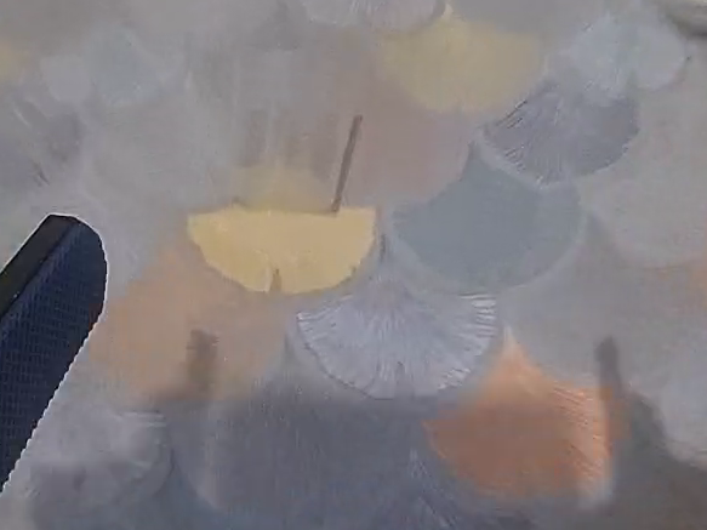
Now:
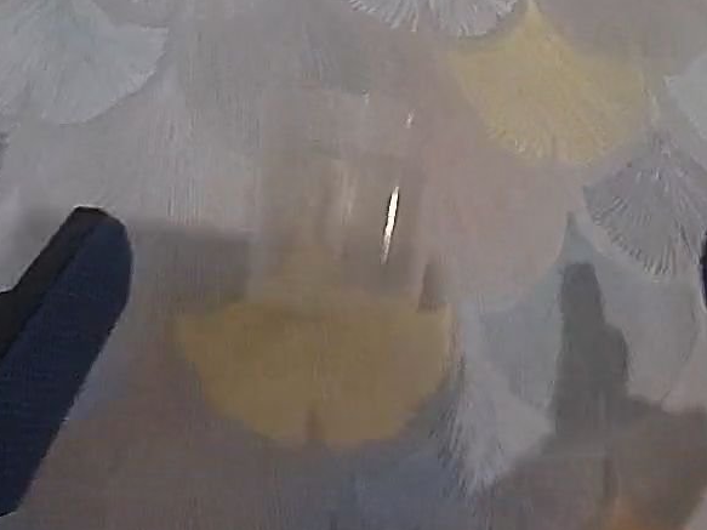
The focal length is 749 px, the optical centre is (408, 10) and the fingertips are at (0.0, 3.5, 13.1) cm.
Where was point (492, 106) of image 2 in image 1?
[414, 76]
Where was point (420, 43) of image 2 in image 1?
[361, 38]
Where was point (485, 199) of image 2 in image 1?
[405, 138]
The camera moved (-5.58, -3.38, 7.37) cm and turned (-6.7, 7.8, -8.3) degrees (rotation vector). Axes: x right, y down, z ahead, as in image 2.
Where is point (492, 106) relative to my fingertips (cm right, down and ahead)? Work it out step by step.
Match in image 1: (414, 76)
Lens distortion: small
Without the rotation = (414, 76) rotated by (6.7, -7.8, 8.3) degrees = (309, -19)
Disparity in x = 309 − 492 = -183 px
Pixels from centre = 309 − 408 = -99 px
Depth = (focal length × move right − pixels from centre × move ahead) / disparity = (749 × (-5.58) − (-99) × 7.37) / (-183) = (-4179.42 − (-729.63)) / (-183) = -3449.79 / (-183) = 18.9 cm
Right of the camera = (x − centre x) × depth / focal length = (492 − 408) × 18.9 / 749 = 2.1 cm
Down from the camera = (y − centre y) × depth / focal length = (106 − 10) × 18.9 / 749 = 2.4 cm
From the fingertips = (right, down, depth) − fingertips = (2.1, 2.4, 18.9) − (0.0, 3.5, 13.1) = (2.1, -1.1, 5.8) cm
Between the fingers? no
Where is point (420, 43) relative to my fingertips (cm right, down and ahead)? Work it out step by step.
Match in image 1: (361, 38)
Lens distortion: small
Without the rotation = (361, 38) rotated by (6.7, -7.8, 8.3) degrees = (260, -65)
Disparity in x = 260 − 420 = -160 px
Pixels from centre = 260 − 408 = -148 px
Depth = (focal length × move right − pixels from centre × move ahead) / disparity = (749 × (-5.58) − (-148) × 7.37) / (-160) = (-4179.42 − (-1090.76)) / (-160) = -3088.66 / (-160) = 19.3 cm
Right of the camera = (x − centre x) × depth / focal length = (420 − 408) × 19.3 / 749 = 0.3 cm
Down from the camera = (y − centre y) × depth / focal length = (43 − 10) × 19.3 / 749 = 0.9 cm
From the fingertips = (right, down, depth) − fingertips = (0.3, 0.9, 19.3) − (0.0, 3.5, 13.1) = (0.3, -2.6, 6.2) cm
Between the fingers? no
